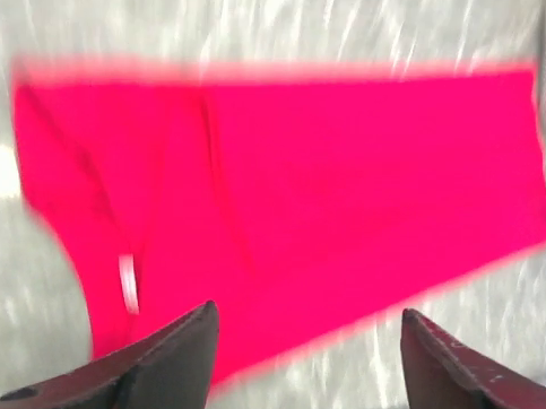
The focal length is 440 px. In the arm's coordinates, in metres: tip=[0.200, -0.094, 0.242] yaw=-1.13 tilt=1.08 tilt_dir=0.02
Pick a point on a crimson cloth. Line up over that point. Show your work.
Crimson cloth: pixel (301, 203)
Where the gripper would land: (138, 299)
Offset right in the image ≈ 0.141 m
Offset up in the image ≈ 0.088 m
Image right, in the arm's axes = (cos(yaw), sin(yaw)) = (cos(-1.13), sin(-1.13)) = (0.427, -0.904)
Image up, in the arm's axes = (-sin(yaw), cos(yaw)) = (0.904, 0.427)
Move = offset right × image right + offset up × image up = 0.141 × (0.427, -0.904) + 0.088 × (0.904, 0.427) = (0.140, -0.090) m
New position = tip + move = (0.200, -0.094) + (0.140, -0.090) = (0.340, -0.184) m
Length of the move = √(0.140² + (-0.090)²) = 0.166 m
Lined up to begin with (within 0.02 m)? 0.166 ≥ 0.02, so no
